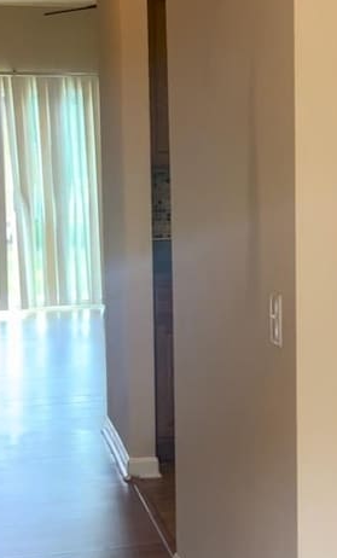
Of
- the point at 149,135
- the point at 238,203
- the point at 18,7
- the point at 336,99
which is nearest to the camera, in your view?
the point at 336,99

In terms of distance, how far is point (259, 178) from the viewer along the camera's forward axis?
2.18 meters

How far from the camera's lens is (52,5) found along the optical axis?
28.1 ft

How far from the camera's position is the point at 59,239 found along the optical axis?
8885 mm

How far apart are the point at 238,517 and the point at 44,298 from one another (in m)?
6.56

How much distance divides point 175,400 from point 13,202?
5738 millimetres

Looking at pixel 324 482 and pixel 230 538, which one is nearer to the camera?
pixel 324 482

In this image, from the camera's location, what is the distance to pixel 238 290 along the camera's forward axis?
243 cm

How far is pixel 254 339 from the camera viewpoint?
2305mm

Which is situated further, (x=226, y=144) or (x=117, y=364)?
(x=117, y=364)

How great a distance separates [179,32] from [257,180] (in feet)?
3.12

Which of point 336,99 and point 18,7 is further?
point 18,7

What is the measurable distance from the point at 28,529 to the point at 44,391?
221 cm

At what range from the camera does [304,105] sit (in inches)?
74.8

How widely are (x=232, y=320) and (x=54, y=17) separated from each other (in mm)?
6756

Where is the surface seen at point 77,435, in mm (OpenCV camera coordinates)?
(-455, 789, 5133)

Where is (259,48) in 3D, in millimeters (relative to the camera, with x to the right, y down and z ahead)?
(200, -512, 2127)

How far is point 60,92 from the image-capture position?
8.74m

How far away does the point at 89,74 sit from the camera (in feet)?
28.7

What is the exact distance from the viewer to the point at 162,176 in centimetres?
455

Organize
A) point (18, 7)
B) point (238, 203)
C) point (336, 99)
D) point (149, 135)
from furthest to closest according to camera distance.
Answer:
1. point (18, 7)
2. point (149, 135)
3. point (238, 203)
4. point (336, 99)

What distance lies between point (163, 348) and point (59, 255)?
4578 mm

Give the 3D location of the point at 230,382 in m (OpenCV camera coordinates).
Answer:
(0.16, 0.27, 2.56)
